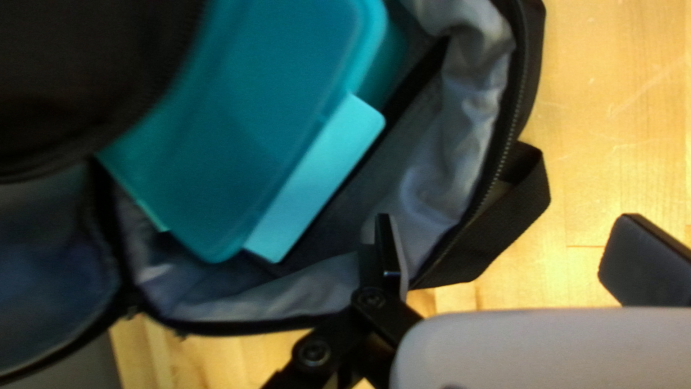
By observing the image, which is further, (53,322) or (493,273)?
(493,273)

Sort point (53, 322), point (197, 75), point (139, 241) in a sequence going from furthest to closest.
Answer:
point (139, 241) → point (197, 75) → point (53, 322)

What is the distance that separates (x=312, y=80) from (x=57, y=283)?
6.27 inches

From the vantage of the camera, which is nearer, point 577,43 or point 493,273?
point 577,43

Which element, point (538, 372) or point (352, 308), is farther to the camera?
point (352, 308)

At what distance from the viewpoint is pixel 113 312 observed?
7.71 inches

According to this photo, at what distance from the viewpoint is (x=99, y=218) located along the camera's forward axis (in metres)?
0.24

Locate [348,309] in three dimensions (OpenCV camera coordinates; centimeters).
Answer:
(0.2, 3.0, 10.9)

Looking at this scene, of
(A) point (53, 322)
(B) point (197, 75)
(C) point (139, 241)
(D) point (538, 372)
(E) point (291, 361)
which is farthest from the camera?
(C) point (139, 241)

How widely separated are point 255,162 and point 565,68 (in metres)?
0.18

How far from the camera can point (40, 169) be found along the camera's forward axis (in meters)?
0.12

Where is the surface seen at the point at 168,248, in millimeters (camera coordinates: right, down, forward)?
(-109, 27, 238)

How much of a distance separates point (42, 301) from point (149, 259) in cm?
5.9

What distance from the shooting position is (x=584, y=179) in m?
0.22

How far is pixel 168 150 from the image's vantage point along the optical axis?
22.6 centimetres

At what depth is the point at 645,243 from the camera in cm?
12.9

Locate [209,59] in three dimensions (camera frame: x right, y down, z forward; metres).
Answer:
(-0.071, -0.077, 0.204)

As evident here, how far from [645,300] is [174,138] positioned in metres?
0.23

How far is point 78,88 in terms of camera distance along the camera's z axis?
4.36 inches

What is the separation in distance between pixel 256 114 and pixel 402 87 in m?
0.09

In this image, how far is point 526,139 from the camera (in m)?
0.23

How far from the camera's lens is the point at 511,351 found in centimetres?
7.3
